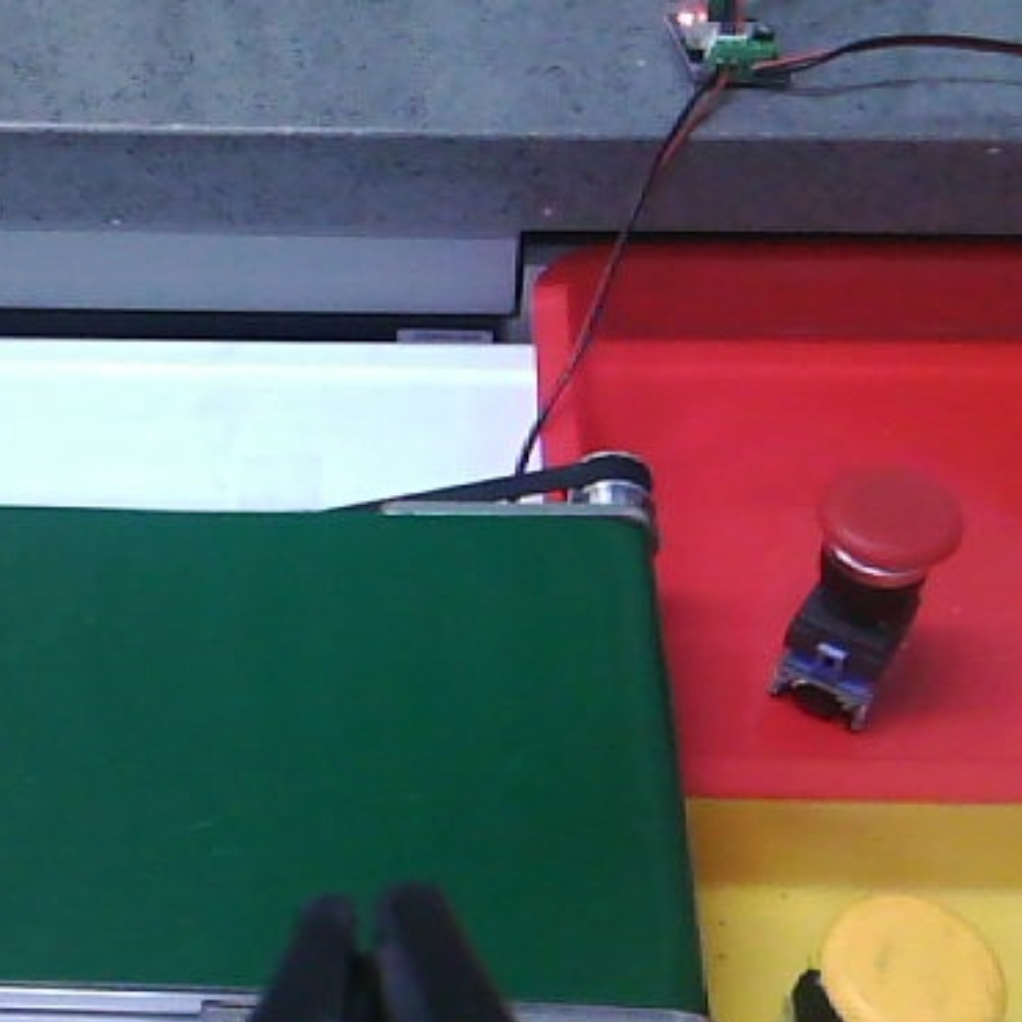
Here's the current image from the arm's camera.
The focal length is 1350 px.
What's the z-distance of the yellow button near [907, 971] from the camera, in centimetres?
29.1 cm.
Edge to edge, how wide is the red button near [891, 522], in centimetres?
3.6 cm.
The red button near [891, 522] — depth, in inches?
14.5 in.
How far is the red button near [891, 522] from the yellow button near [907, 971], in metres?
0.131 m.
